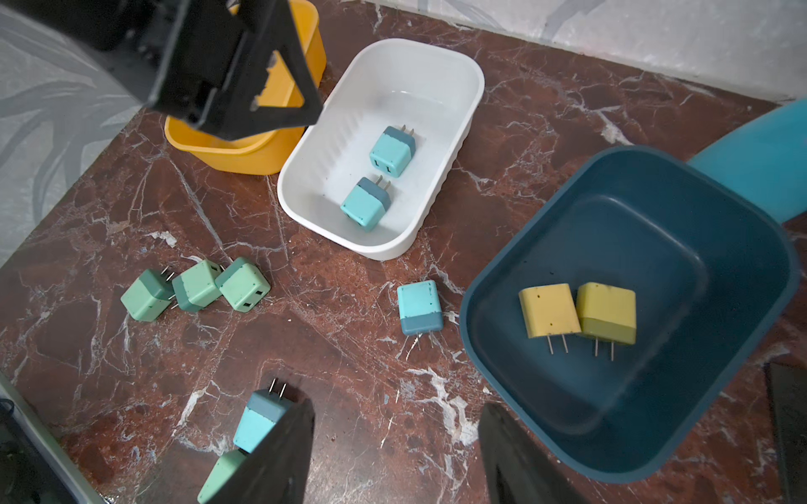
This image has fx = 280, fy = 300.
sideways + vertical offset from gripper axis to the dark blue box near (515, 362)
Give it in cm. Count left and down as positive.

(-11.6, 12.1)

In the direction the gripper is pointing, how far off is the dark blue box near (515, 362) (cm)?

14.0

